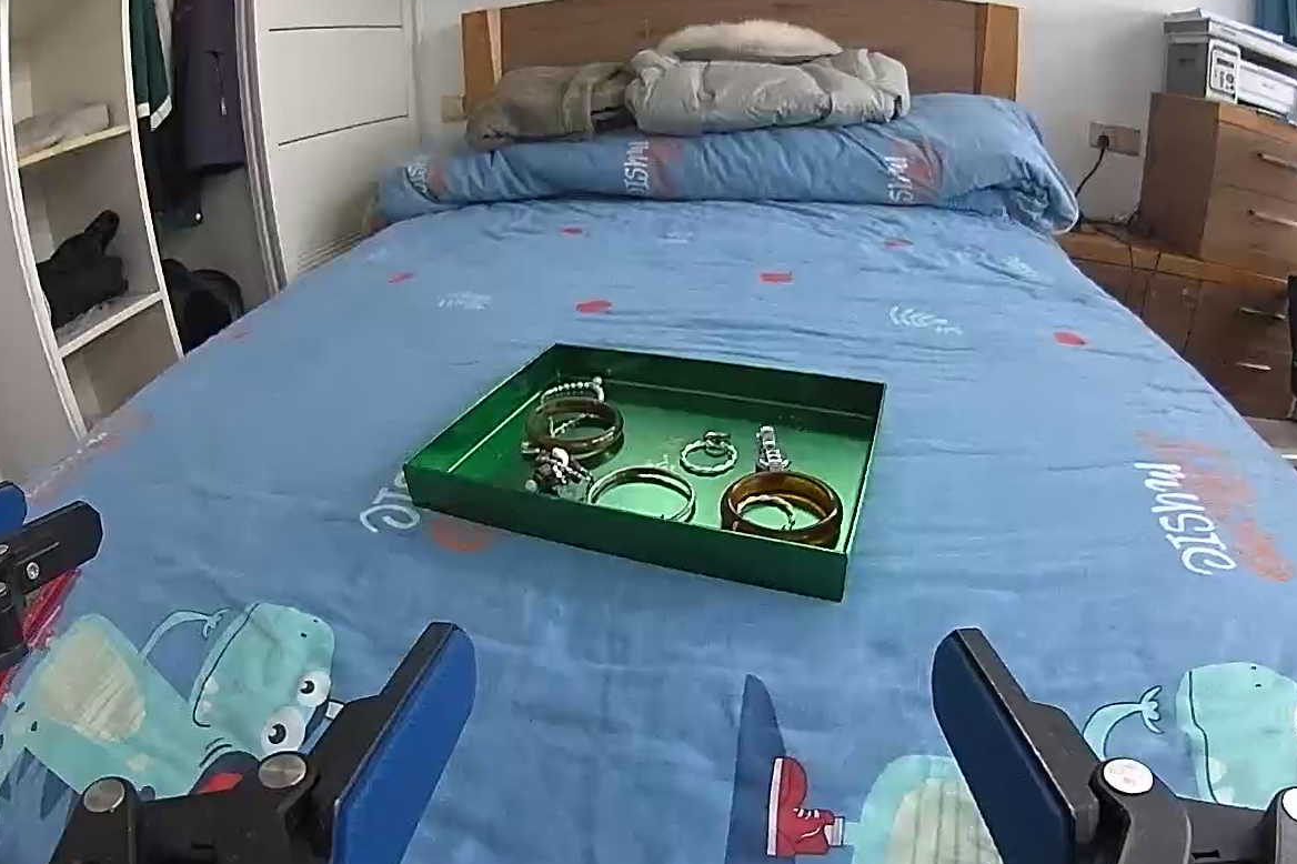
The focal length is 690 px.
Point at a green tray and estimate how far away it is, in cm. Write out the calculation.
Pixel: (833, 413)
Opposite edges: (464, 413), (863, 493)
Apparent size = √((863 − 464)² + (493 − 413)²) = 407 px
Actual size ≈ 30.5 cm
Depth = focal length × actual size ÷ apparent size = 690 × 30.5 ÷ 407 = 51.7 cm
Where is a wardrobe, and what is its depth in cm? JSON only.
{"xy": [345, 7], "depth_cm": 139.7}
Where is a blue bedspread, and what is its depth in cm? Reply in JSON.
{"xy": [1067, 493], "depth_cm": 45.2}
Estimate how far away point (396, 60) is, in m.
1.698
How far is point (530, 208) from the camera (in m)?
1.361
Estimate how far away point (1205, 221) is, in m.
1.326
